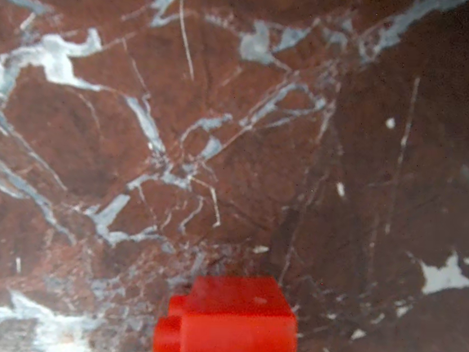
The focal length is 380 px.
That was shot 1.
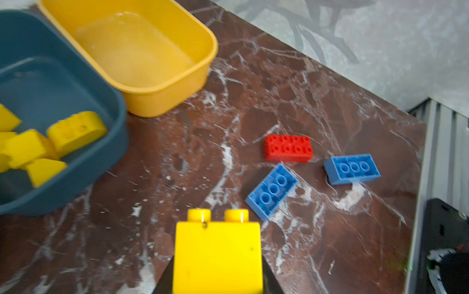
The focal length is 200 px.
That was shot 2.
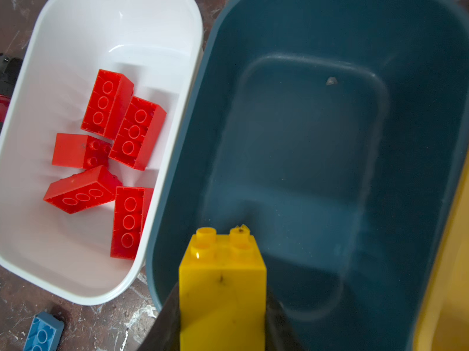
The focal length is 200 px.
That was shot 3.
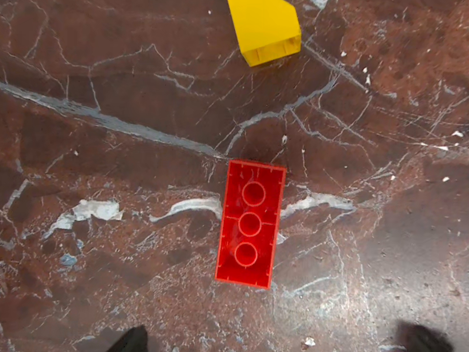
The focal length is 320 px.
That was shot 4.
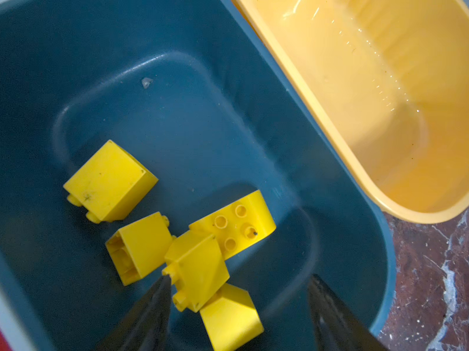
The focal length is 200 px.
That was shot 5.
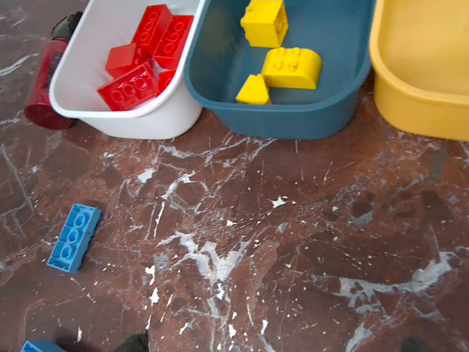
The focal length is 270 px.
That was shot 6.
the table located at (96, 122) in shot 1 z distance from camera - 9.1 centimeters
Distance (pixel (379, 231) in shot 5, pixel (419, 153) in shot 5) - 13.5 centimeters
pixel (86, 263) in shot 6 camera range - 30.6 centimeters
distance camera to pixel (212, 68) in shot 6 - 29.3 centimeters
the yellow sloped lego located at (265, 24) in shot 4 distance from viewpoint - 15.8 centimeters
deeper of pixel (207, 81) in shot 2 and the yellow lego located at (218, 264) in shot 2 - pixel (207, 81) in shot 2
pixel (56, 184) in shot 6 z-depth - 37.0 centimeters
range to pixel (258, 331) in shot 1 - 6.0 centimeters
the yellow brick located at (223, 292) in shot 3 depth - 7.2 centimeters
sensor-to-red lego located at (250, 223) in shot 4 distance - 18.0 centimeters
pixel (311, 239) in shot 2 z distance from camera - 25.5 centimeters
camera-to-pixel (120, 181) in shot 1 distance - 9.1 centimeters
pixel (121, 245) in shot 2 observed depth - 20.7 centimeters
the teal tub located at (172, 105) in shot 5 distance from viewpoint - 17.0 centimeters
